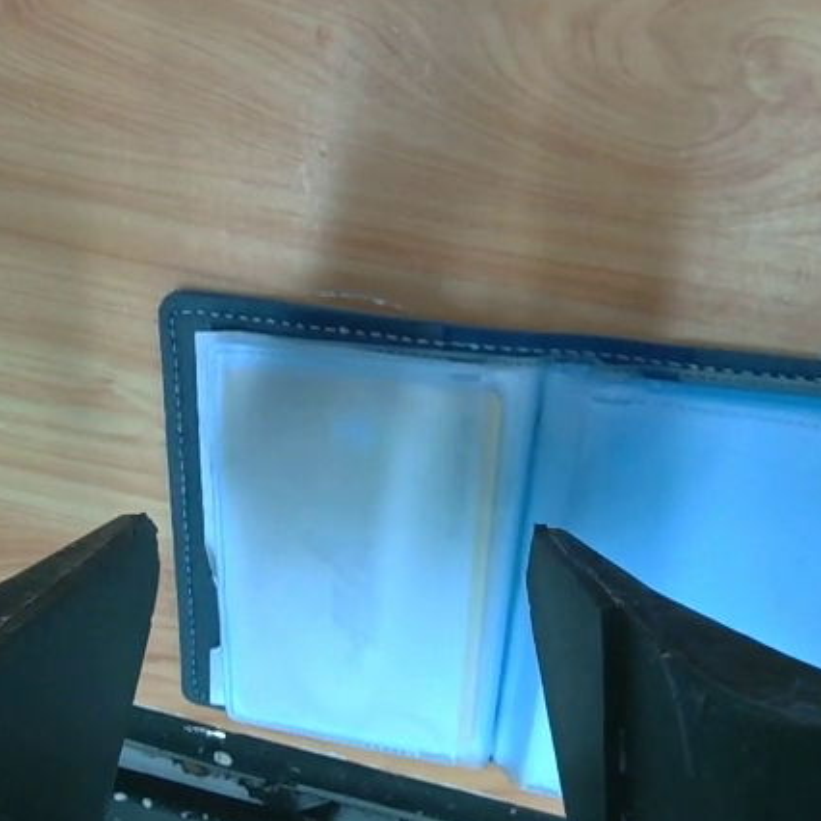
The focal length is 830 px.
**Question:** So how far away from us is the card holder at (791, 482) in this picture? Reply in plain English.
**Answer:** Measured from the camera, the card holder at (791, 482) is 5.7 inches away.

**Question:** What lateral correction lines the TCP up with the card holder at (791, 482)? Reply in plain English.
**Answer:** The arm's lateral step to align the jaws with the card holder at (791, 482) is 3.1 inches to the right.

